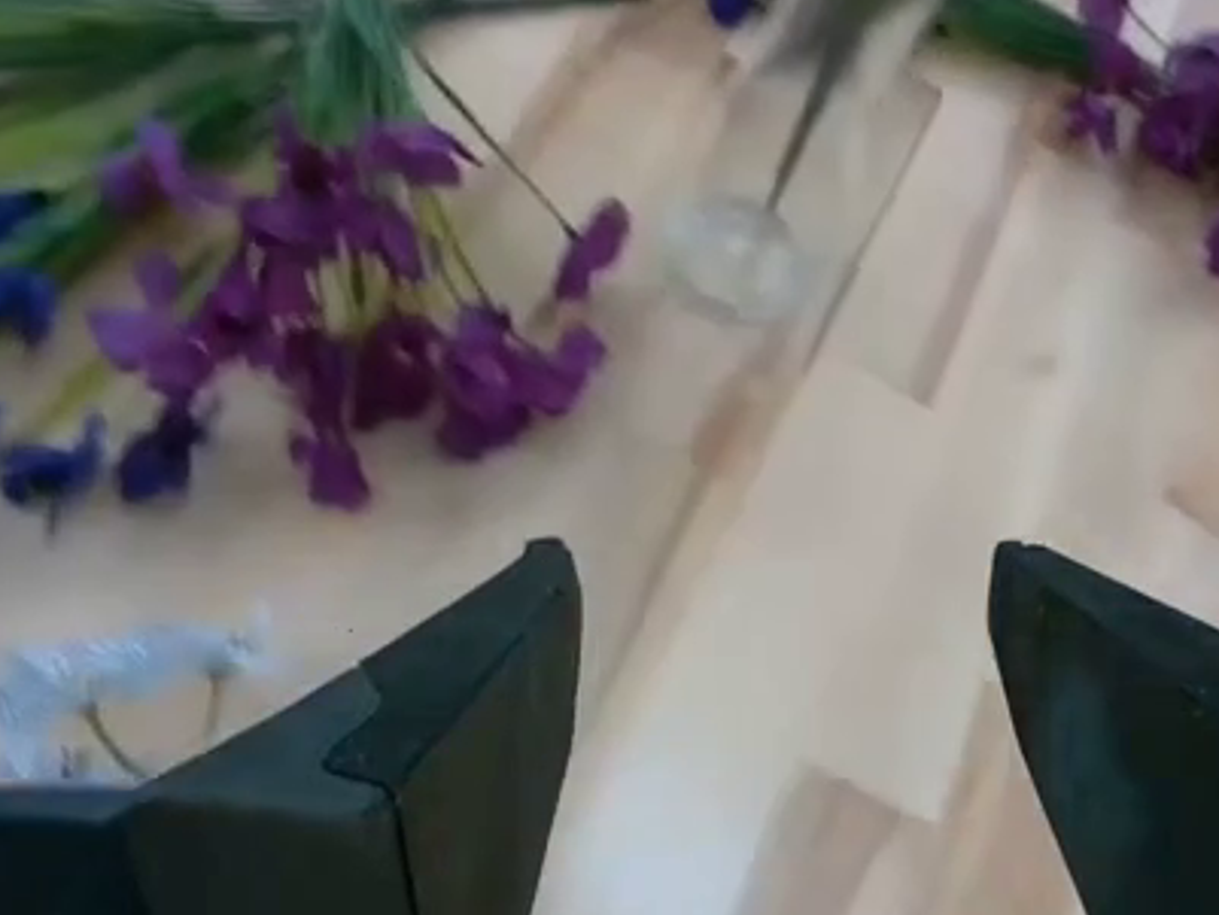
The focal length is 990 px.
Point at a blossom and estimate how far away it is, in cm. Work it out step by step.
Location: (594, 244)
Edge pixels: (554, 292), (624, 208)
Span in the image = √((624 − 554)² + (292 − 208)²) = 109 px
True span ≈ 3.5 cm
Depth = focal length × true span / span in the image = 990 × 3.5 / 109 = 31.8 cm
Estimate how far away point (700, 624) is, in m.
0.280
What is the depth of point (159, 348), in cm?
23.2
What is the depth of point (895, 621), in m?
0.296
